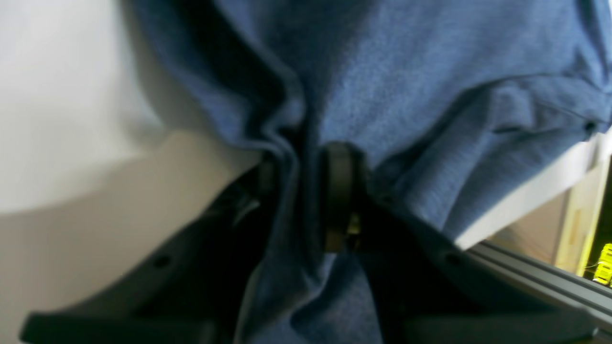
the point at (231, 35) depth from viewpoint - 9.3 centimeters
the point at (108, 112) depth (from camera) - 8.6 centimeters
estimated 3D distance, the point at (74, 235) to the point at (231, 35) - 8.8 centimeters
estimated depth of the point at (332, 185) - 9.3 centimeters
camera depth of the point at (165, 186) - 9.9 centimeters
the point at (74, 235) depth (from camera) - 8.7 centimeters
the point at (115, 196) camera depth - 9.1 centimeters
